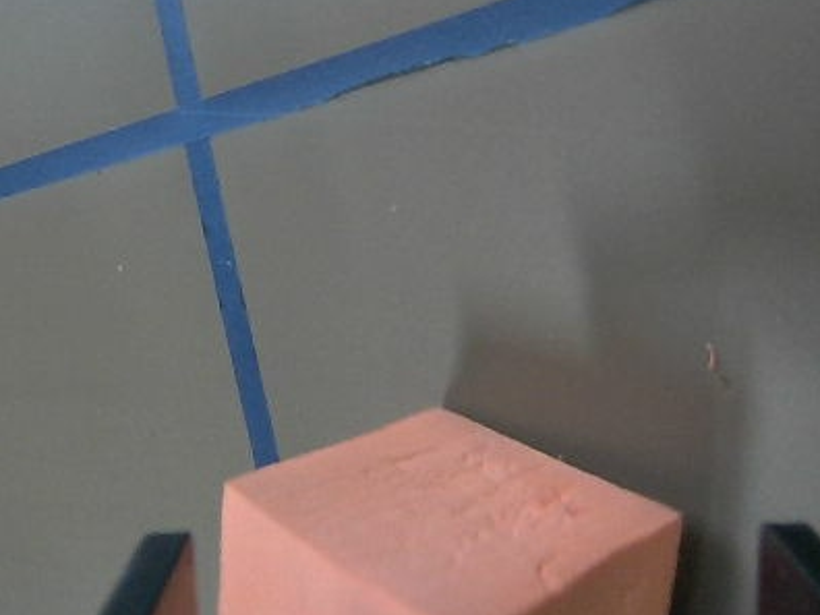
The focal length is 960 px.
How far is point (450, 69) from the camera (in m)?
0.211
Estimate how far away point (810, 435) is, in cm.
17.5
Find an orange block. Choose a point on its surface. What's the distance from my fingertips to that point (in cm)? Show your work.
Where the fingertips would meet: pixel (471, 554), depth: about 16.0 cm
Orange block: pixel (425, 558), depth: about 16.4 cm
Ahead = object depth - fingertip depth = 16.4 - 16.0 = 0.4 cm
Right of the fingertips: about -0.8 cm
Down from the fingertips: about 0.2 cm
Distance = sqrt(ahead^2 + right^2 + down^2) = sqrt(0.4^2 + (-0.8)^2 + 0.2^2) = 0.9 cm
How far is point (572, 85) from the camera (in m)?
0.195
